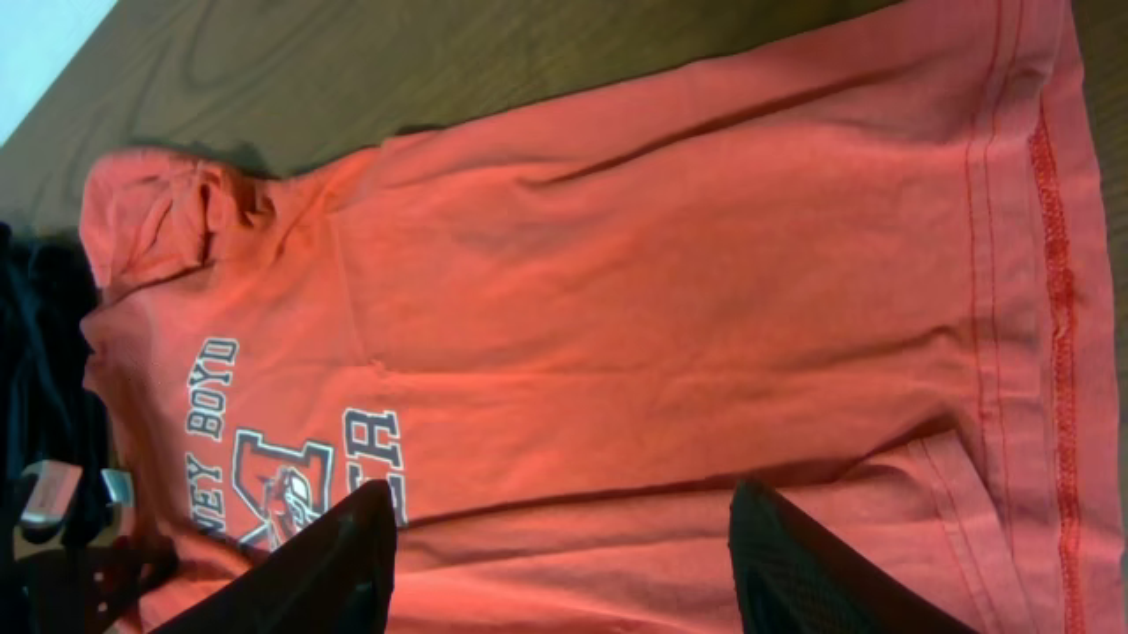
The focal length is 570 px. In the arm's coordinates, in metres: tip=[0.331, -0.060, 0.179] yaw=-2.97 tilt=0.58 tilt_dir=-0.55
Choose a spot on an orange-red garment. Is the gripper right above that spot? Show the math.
Orange-red garment: at (734, 266)
Spot straight below the gripper: (740, 368)
Offset right in the picture: about -0.004 m
Offset up in the picture: about 0.047 m
Picture right, in the arm's axes = (cos(yaw), sin(yaw)) = (cos(-2.97), sin(-2.97)) = (-0.985, -0.171)
Picture up, in the arm's axes = (-sin(yaw), cos(yaw)) = (0.171, -0.985)
Move = offset right * picture right + offset up * picture up = -0.004 * (-0.985, -0.171) + 0.047 * (0.171, -0.985) = (0.012, -0.046) m
New position = tip + move = (0.331, -0.060) + (0.012, -0.046) = (0.343, -0.106) m
Distance to move = sqrt(0.012^2 + (-0.046)^2) = 0.048 m
Lined up (within 0.02 m)? 0.048 >= 0.02, so no
